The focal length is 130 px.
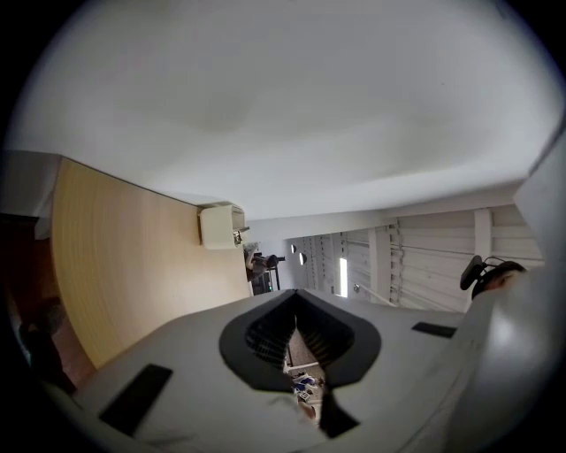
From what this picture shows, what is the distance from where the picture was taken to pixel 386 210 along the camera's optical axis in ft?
4.894

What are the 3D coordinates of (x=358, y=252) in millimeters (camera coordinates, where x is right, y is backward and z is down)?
(1648, -2797, 610)

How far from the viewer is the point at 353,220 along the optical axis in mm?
1535

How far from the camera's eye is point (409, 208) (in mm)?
1149

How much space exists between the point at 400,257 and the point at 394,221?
0.583 meters

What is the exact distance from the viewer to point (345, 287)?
2.521 meters

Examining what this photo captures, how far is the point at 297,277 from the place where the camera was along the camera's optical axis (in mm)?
5454

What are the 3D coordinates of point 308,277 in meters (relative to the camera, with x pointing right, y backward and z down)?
(0.940, -5.497, 2.225)

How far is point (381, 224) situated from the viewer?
1.598 m

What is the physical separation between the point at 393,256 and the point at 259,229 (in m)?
2.110

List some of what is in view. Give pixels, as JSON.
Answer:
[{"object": "container", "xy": [220, 226]}]

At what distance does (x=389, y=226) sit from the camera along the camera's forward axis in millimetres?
1846

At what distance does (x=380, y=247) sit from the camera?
183.2 cm
